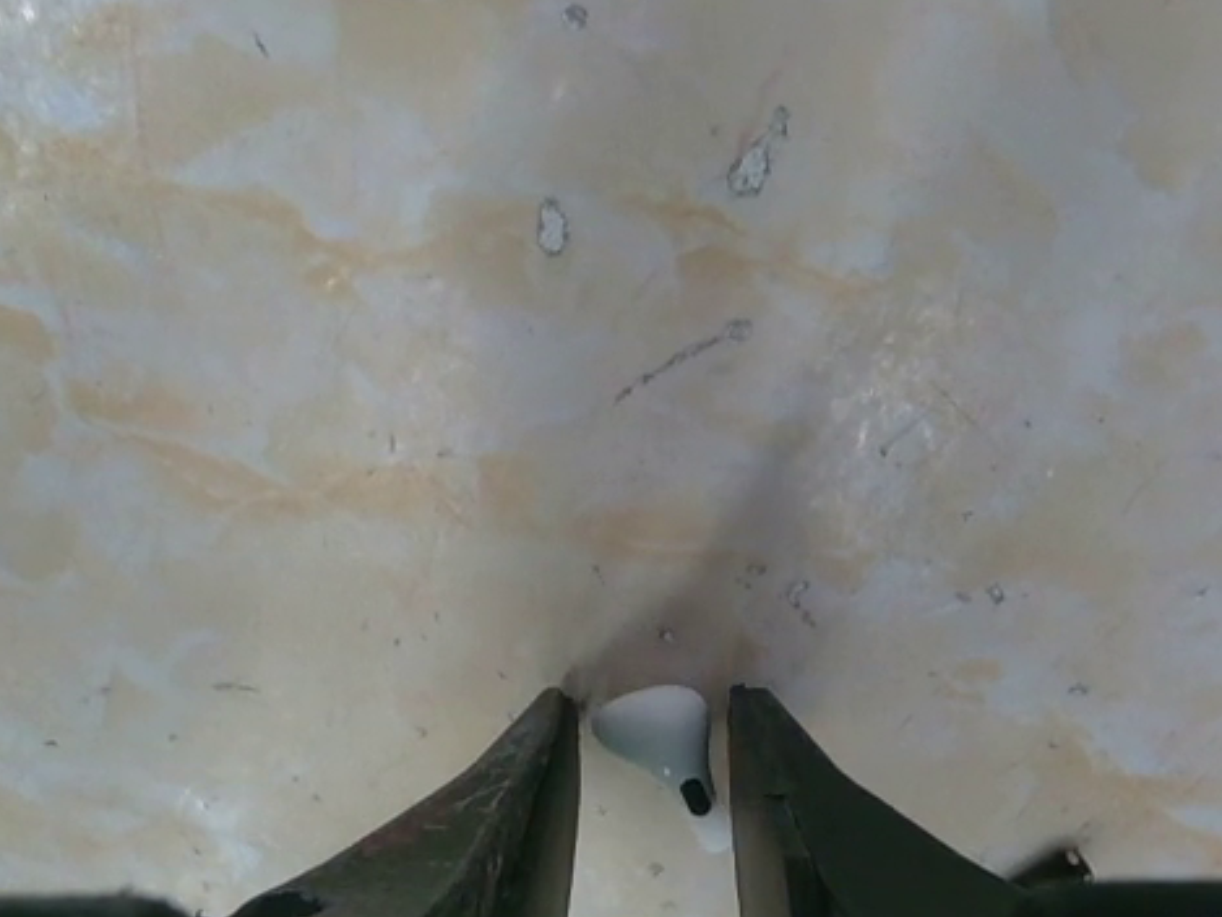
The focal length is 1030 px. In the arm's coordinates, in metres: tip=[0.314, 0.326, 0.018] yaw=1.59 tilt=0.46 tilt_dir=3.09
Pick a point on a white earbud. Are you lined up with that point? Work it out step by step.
White earbud: at (655, 730)
Spot straight below the gripper: (659, 699)
Gap right in the image ~ -0.001 m
Gap up in the image ~ -0.005 m
Image right, in the arm's axes = (cos(yaw), sin(yaw)) = (cos(1.59), sin(1.59)) = (-0.019, 1.000)
Image up, in the arm's axes = (-sin(yaw), cos(yaw)) = (-1.000, -0.019)
Move = gap right * image right + gap up * image up = -0.001 * (-0.019, 1.000) + (-0.005) * (-1.000, -0.019) = (0.005, -0.001) m
Target = tip + move = (0.314, 0.326) + (0.005, -0.001) = (0.319, 0.325) m
Distance to move = sqrt(0.005**2 + (-0.001)**2) = 0.005 m
Lined up (within 0.02 m)? 0.005 < 0.02, so yes
